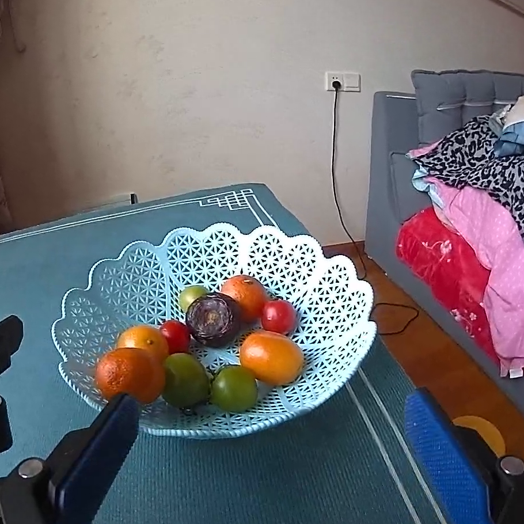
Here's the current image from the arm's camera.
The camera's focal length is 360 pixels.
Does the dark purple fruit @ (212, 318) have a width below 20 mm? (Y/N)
N
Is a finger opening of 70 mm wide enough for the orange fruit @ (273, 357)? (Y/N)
Y
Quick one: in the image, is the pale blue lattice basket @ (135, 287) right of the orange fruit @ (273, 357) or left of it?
Left
